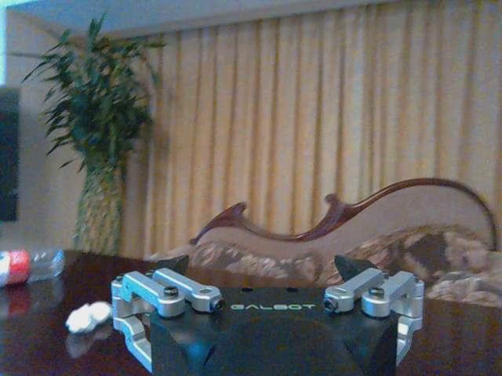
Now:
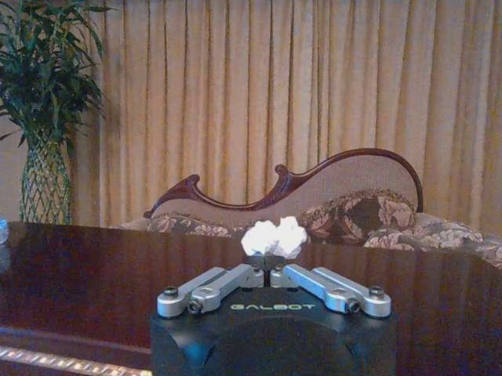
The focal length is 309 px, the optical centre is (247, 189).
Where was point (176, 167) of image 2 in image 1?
[221, 194]
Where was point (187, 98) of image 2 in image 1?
[234, 126]
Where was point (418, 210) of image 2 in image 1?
[494, 250]
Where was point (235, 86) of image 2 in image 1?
[283, 114]
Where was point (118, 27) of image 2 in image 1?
[172, 61]
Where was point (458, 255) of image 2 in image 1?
out of view
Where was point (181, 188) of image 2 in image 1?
[227, 216]
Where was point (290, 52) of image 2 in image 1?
[340, 80]
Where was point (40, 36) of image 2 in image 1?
[104, 72]
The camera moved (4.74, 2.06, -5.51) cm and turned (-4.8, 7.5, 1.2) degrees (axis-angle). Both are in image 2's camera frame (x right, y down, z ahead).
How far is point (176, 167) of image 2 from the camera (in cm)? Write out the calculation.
Same point in image 1: (221, 194)
Lens distortion: small
Without the rotation = (221, 194) rotated by (4.8, -7.5, -1.2) degrees = (179, 169)
Disparity in x = 179 - 176 = 3 px, too small to triangulate
Depth by eye ≈ 259.0 cm
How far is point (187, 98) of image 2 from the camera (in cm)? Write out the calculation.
Same point in image 1: (234, 126)
Lens distortion: small
Without the rotation = (234, 126) rotated by (4.8, -7.5, -1.2) degrees = (191, 98)
Disparity in x = 191 - 187 = 4 px, too small to triangulate
Depth by eye ≈ 250.9 cm
